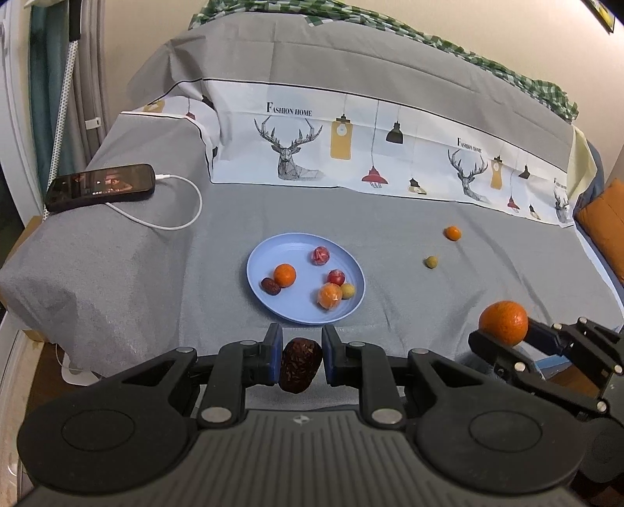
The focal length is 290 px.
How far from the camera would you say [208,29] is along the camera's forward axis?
22.39 inches

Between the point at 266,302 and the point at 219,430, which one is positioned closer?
the point at 219,430

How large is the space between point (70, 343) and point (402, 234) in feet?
2.14

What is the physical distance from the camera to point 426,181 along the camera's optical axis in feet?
2.74

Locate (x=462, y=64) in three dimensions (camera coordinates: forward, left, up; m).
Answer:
(0.686, -0.524, 0.641)

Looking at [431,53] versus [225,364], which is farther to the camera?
[431,53]

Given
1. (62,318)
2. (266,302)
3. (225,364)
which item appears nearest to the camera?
(225,364)

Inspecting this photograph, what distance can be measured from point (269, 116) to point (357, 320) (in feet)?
1.92

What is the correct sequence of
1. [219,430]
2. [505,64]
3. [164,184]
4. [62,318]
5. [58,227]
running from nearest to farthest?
1. [219,430]
2. [62,318]
3. [58,227]
4. [164,184]
5. [505,64]

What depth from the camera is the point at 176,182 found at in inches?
15.95

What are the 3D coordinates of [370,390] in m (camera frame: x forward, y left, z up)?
(0.071, -0.018, -0.035)

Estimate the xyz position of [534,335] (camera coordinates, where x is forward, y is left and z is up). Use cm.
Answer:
(15.5, -16.8, -5.5)

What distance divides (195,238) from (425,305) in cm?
45.0

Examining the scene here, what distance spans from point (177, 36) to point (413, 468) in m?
0.92

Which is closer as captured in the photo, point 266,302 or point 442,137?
point 266,302

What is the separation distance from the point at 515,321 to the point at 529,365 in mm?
37

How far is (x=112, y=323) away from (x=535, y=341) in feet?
1.20

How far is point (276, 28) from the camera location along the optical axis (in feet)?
1.98

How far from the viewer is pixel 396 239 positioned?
0.63 meters

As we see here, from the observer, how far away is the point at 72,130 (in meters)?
0.62

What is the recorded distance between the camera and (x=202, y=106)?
24.72 inches

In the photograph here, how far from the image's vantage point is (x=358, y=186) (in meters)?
0.77

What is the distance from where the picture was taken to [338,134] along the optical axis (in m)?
0.77
